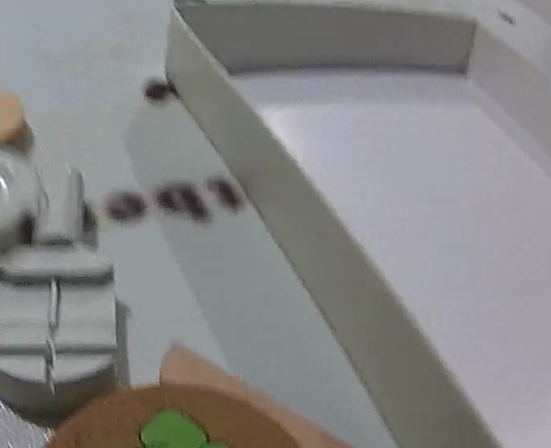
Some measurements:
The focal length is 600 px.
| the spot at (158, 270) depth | 25.3 cm. |
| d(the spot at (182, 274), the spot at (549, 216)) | 24.6 cm. |
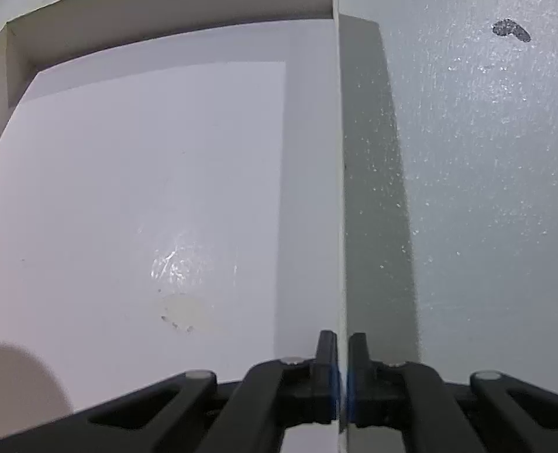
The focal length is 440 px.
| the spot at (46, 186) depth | 24.1 cm. |
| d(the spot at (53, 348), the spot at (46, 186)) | 10.4 cm. |
